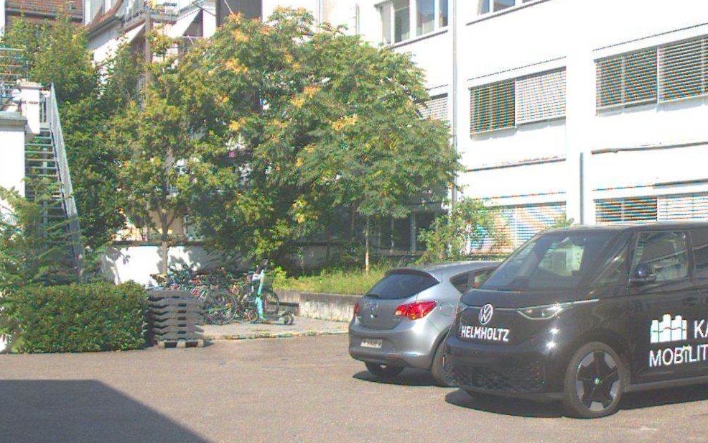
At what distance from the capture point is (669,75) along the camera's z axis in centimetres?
2804

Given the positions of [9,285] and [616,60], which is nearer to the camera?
[9,285]

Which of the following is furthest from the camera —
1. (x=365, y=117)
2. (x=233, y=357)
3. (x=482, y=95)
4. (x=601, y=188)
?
(x=482, y=95)

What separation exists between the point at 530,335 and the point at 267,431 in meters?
2.80

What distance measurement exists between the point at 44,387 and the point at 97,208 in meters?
18.7

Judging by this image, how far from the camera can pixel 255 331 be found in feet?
75.8

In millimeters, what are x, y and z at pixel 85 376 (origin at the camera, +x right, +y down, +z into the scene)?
(-3588, 1982, 15747)

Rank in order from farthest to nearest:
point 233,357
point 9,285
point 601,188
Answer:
1. point 601,188
2. point 9,285
3. point 233,357

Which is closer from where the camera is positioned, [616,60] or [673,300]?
[673,300]

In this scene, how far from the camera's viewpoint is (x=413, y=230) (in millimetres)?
34056

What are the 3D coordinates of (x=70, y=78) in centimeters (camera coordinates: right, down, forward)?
(-772, -371, 3247)

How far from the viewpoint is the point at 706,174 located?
23.3m

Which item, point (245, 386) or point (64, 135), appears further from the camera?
point (64, 135)

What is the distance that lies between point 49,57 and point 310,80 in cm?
712

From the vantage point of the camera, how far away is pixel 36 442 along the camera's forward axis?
32.3 ft

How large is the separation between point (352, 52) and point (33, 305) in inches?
605

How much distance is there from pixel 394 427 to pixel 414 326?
3.10 meters

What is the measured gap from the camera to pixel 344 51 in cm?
3096

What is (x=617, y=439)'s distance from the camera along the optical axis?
10120 millimetres

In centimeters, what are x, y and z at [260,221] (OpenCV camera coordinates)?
(-249, 0, 3105)

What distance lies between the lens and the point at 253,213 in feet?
101

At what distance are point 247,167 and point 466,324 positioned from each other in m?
20.9

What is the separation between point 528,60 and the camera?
29.0m
